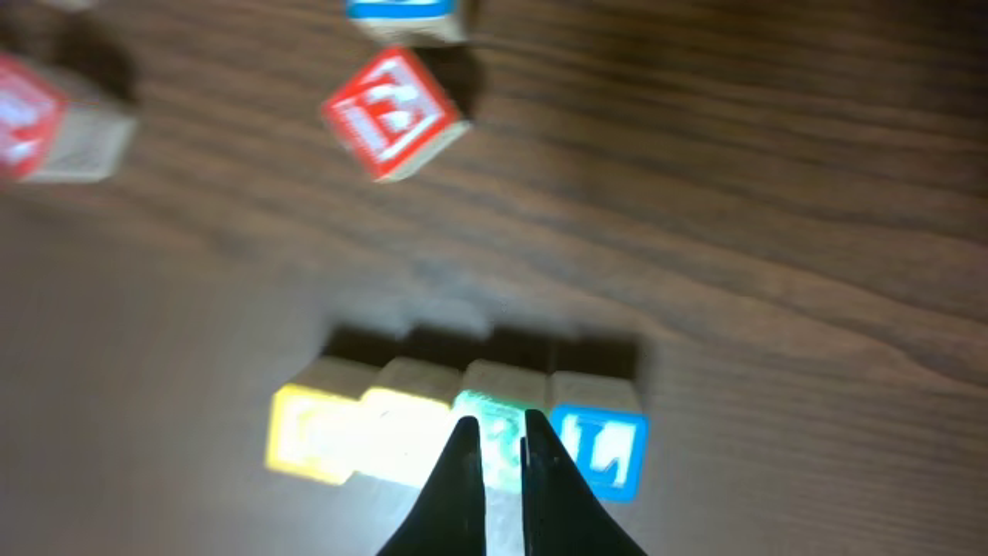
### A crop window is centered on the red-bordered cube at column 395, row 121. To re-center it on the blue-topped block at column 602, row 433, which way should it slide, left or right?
right

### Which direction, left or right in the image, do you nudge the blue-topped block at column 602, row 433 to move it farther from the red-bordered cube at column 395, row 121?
right

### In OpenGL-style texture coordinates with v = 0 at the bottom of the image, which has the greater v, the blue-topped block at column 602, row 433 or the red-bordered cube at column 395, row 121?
the red-bordered cube

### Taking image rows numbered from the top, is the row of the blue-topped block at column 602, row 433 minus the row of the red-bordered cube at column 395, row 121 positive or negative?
positive

